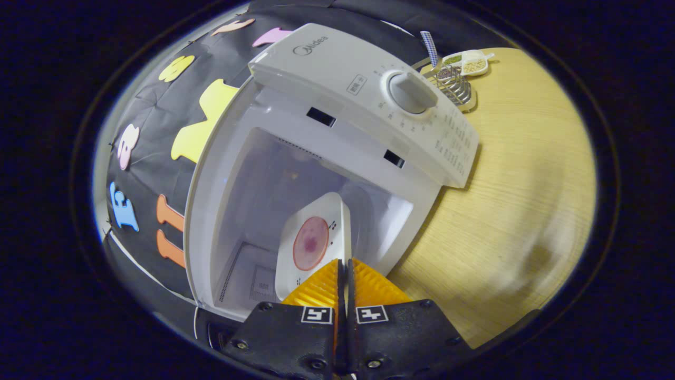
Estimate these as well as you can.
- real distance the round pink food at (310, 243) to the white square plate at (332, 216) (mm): 55
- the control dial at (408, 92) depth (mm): 94
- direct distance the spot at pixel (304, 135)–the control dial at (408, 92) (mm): 90
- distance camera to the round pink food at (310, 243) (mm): 210
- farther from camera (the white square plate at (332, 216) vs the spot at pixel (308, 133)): white square plate at (332, 216)
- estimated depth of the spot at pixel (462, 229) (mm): 142
